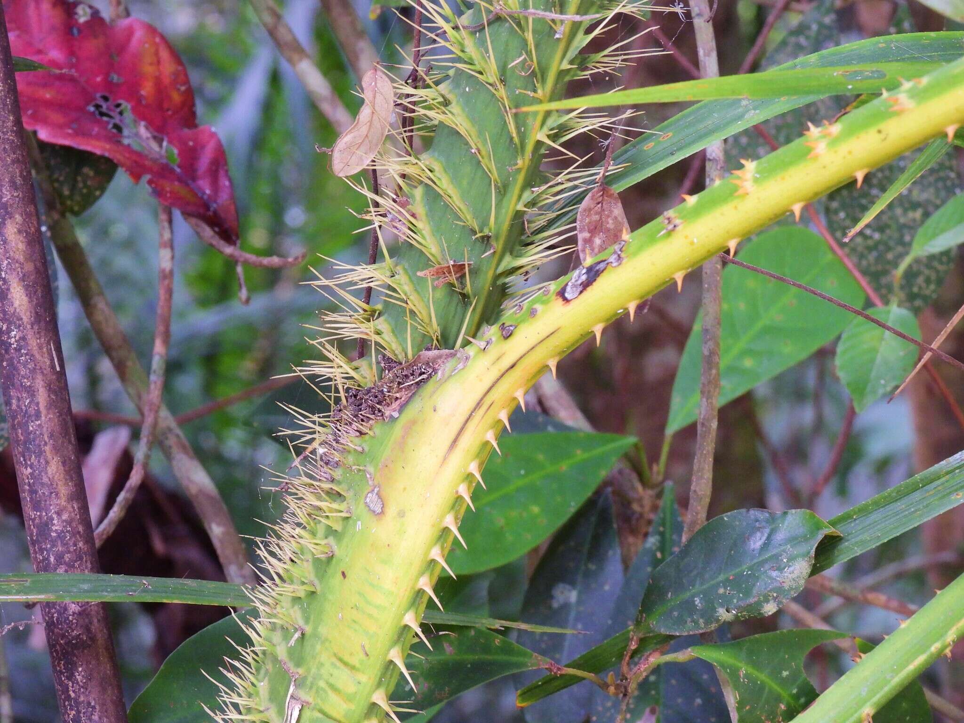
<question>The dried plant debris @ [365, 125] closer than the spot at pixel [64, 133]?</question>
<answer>Yes.</answer>
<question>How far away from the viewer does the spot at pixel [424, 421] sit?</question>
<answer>~332 mm.</answer>
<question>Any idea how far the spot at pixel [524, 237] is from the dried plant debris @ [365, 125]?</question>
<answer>~71 mm.</answer>
